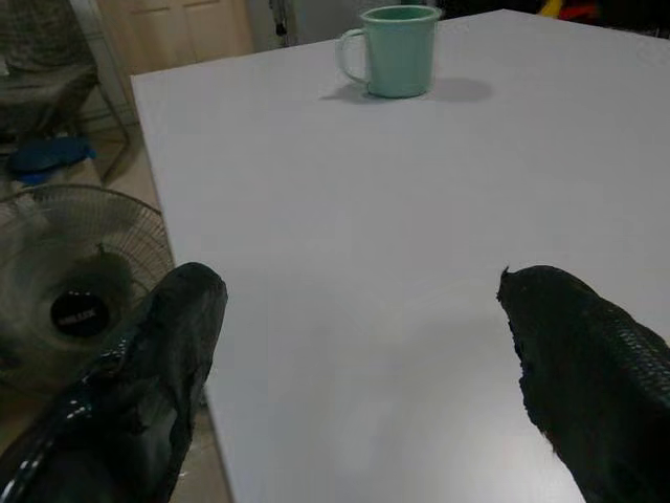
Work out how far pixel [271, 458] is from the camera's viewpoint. 16.3 cm
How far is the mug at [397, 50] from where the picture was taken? 42.3 cm
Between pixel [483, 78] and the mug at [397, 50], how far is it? 10.4 cm
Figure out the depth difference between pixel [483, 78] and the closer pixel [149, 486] 38.9 cm
